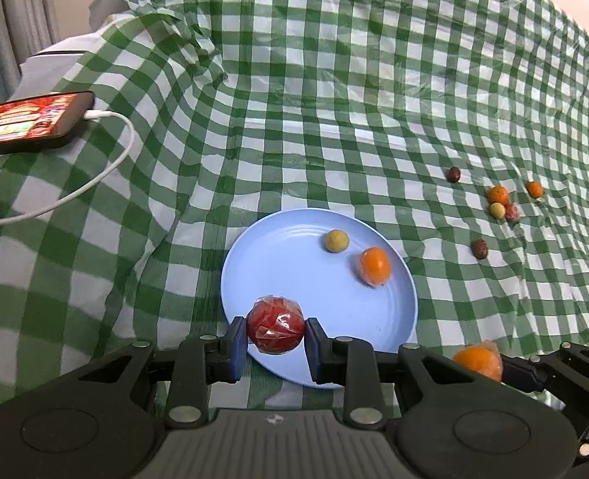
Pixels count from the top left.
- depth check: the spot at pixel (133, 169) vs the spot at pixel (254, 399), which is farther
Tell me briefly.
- The spot at pixel (133, 169) is deeper.
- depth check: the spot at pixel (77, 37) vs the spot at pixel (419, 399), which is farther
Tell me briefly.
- The spot at pixel (77, 37) is deeper.
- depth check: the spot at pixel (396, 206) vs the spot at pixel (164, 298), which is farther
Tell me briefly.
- The spot at pixel (396, 206) is deeper.
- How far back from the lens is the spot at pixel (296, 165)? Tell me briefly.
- 43.3 centimetres.
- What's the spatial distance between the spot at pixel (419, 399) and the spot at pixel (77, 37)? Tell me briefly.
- Estimated: 47.6 centimetres.
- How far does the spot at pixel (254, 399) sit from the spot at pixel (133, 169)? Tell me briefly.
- ~24.4 centimetres
